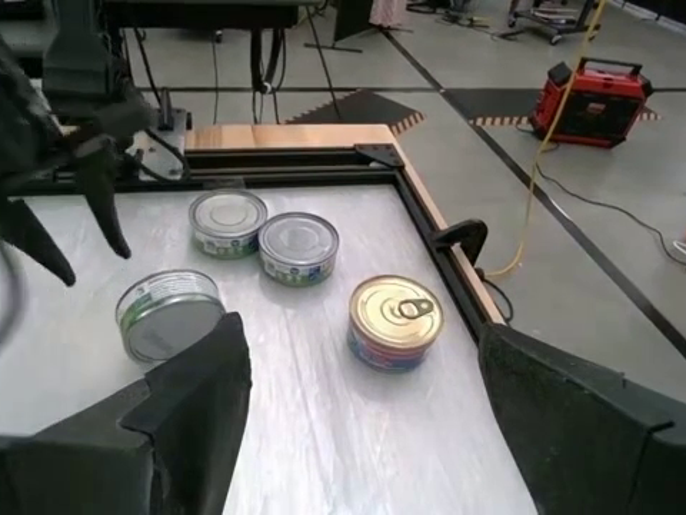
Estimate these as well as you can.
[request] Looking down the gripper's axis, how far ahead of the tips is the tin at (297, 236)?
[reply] 37.8 cm
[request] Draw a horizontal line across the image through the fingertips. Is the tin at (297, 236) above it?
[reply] yes
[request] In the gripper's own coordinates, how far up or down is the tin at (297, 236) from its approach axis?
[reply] down 9.7 cm
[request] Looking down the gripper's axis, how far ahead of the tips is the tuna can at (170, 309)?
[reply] 22.0 cm
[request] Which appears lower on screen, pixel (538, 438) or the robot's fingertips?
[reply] pixel (538, 438)
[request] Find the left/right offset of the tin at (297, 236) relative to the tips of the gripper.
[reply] left 4.4 cm
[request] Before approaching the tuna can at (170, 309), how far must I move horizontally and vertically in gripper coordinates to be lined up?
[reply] left 13.1 cm, down 10.4 cm
